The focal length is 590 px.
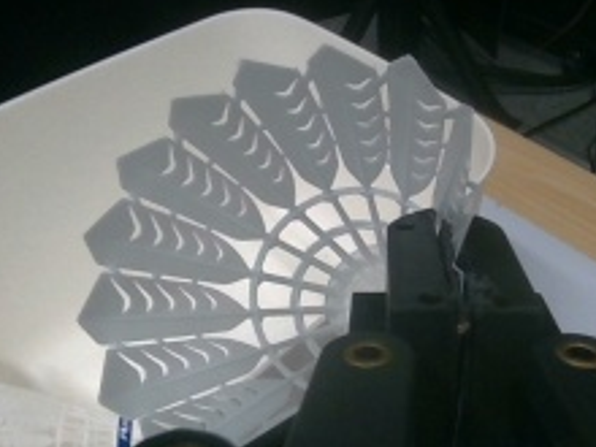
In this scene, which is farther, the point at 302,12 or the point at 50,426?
the point at 302,12

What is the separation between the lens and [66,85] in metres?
0.291

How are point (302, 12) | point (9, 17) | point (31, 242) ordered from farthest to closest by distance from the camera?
point (302, 12)
point (9, 17)
point (31, 242)

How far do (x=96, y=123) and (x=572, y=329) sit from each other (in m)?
0.289

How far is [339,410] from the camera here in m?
0.063

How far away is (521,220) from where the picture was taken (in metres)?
0.398

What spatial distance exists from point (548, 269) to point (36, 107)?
11.95 inches

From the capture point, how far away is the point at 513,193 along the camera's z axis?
442 millimetres

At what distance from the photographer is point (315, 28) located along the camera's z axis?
0.308 metres

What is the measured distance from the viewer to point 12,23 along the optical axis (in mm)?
1082

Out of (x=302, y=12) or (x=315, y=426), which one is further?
(x=302, y=12)

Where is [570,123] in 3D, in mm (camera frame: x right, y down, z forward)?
(689, -255, 1413)

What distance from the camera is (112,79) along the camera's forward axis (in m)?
0.304

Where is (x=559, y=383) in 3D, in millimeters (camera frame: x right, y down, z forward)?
(29, 18, 62)

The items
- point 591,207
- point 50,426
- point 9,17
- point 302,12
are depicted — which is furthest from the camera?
point 302,12

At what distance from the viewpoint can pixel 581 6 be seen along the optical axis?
128.8 cm

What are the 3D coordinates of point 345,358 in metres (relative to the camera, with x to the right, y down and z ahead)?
(0.006, 0.017, 0.072)

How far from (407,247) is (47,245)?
274 millimetres

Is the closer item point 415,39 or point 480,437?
point 480,437

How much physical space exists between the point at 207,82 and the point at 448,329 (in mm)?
285

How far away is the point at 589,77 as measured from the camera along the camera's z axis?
1505 mm

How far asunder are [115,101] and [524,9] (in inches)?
52.60
